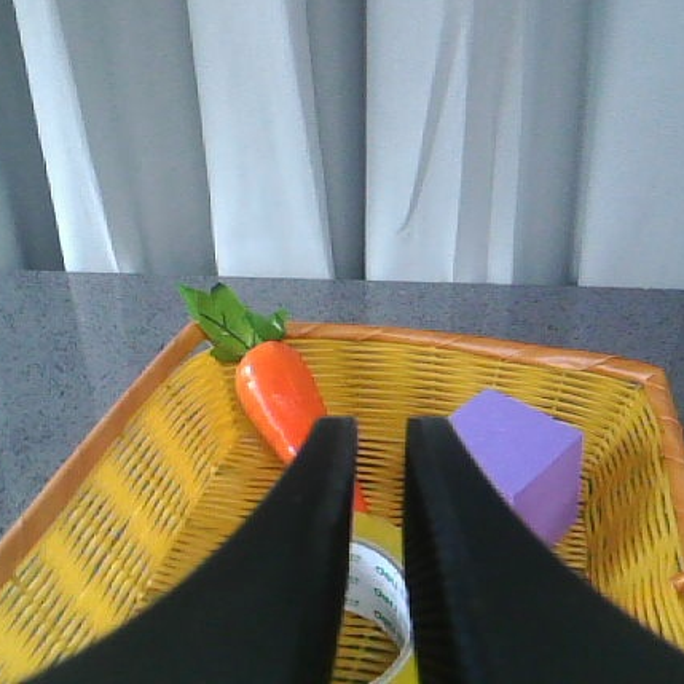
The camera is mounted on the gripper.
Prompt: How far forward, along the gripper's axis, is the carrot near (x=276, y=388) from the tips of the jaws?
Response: about 29.3 cm

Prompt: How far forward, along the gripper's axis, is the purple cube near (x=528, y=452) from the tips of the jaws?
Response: about 23.1 cm

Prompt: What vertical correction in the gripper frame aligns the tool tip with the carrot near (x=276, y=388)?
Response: down: 13.9 cm

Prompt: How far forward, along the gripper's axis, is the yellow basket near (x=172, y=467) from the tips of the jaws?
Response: about 25.7 cm

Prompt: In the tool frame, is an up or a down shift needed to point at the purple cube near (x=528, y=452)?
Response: down

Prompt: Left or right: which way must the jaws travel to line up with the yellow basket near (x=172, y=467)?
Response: left

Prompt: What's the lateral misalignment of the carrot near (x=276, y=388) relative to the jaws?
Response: left: 6.3 cm

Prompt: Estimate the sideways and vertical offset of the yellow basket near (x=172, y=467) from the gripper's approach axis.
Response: left: 11.4 cm, down: 16.7 cm

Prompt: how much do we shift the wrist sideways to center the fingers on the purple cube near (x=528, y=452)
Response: right: 6.8 cm

